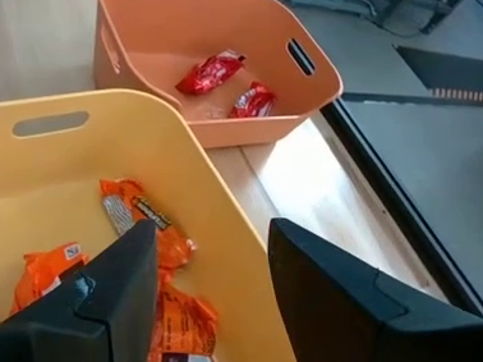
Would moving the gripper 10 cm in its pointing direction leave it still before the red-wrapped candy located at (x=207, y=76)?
yes
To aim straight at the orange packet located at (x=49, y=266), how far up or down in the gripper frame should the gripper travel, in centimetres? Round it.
7 down
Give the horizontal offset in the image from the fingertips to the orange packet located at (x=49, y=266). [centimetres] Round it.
8 to the left
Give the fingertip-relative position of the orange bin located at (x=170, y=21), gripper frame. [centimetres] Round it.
2 to the left, 5 up and 33 forward
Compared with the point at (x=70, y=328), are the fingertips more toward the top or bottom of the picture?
top
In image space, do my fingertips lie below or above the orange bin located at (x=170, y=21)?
below
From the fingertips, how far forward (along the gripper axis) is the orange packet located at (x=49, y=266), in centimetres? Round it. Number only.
9
